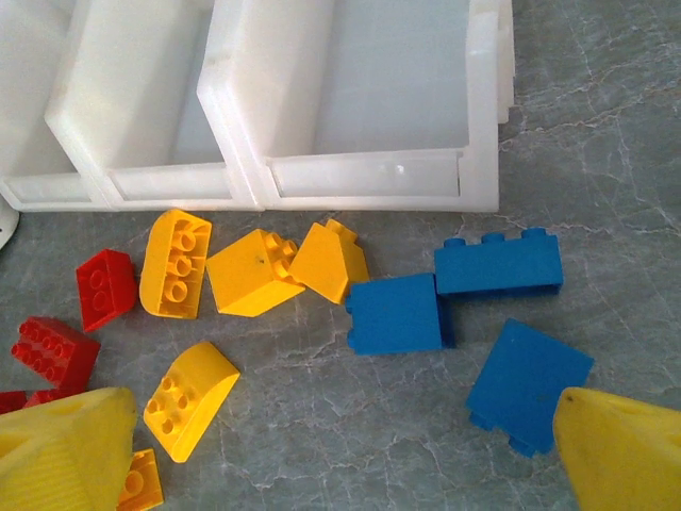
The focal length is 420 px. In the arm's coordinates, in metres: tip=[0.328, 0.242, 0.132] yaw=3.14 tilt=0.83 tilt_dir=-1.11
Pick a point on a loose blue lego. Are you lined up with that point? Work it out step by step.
Loose blue lego: pixel (529, 384)
Going straight down, the gripper lands at: (454, 387)
Offset right in the picture ~ 0.034 m
Offset up in the picture ~ 0.002 m
Picture right, in the arm's axes = (cos(yaw), sin(yaw)) = (cos(3.14), sin(3.14)) = (-1.000, 0.002)
Picture up, in the arm's axes = (-sin(yaw), cos(yaw)) = (-0.002, -1.000)
Move = offset right * picture right + offset up * picture up = 0.034 * (-1.000, 0.002) + 0.002 * (-0.002, -1.000) = (-0.034, -0.002) m
Goal = tip + move = (0.328, 0.242) + (-0.034, -0.002) = (0.294, 0.240) m
Length of the move = sqrt((-0.034)**2 + (-0.002)**2) = 0.034 m
Lined up (within 0.02 m)? 0.034 >= 0.02, so no
